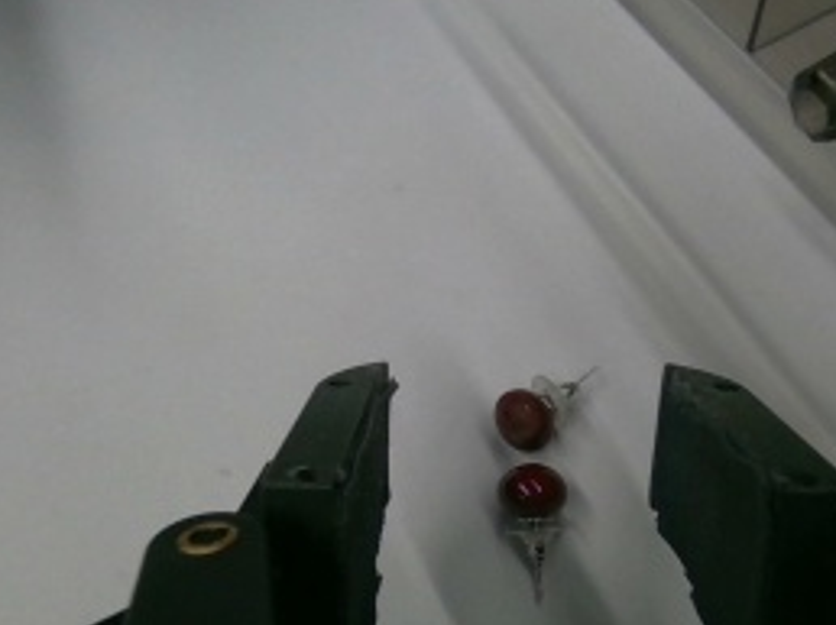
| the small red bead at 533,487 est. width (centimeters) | 1.1 |
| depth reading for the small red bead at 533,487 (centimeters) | 11.6 |
